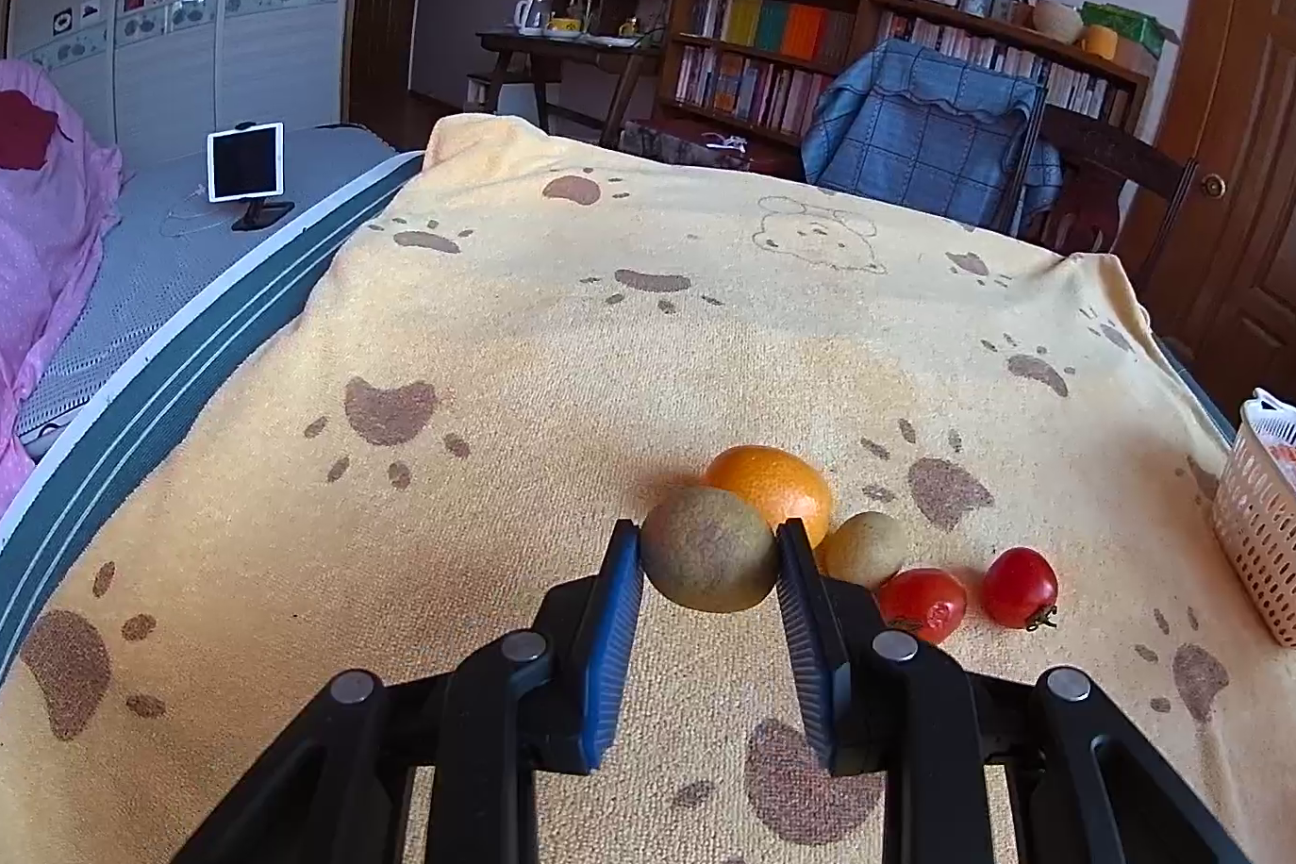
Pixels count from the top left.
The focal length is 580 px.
How wide must the gripper open to fit around the brown-green round fruit at (x=706, y=546), in mm?
Answer:
27mm wide.
Estimate how far from the lens the brown-green round fruit at (x=706, y=546) is. Measure in mm.
Answer:
Maybe 109mm.
